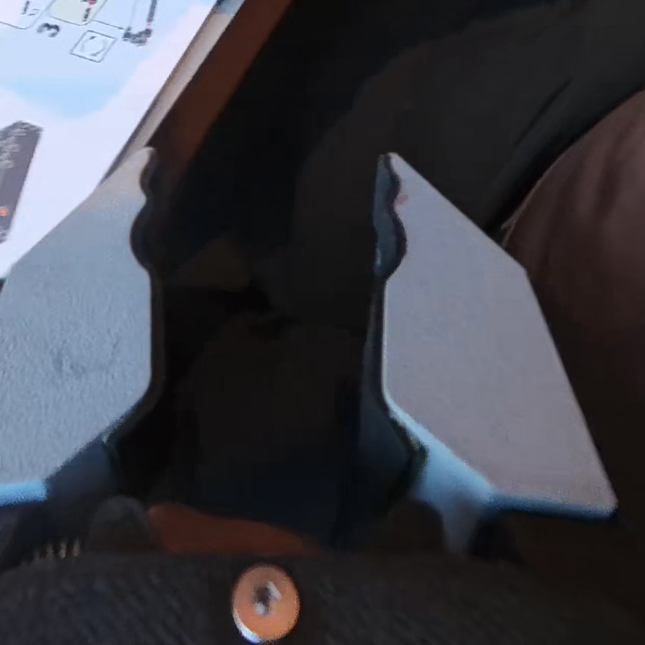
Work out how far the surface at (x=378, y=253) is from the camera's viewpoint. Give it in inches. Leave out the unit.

4.4

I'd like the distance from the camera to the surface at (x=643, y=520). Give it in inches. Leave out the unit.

2.7

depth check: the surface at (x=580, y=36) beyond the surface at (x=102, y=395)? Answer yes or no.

yes

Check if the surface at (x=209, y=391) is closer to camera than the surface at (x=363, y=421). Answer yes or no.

no

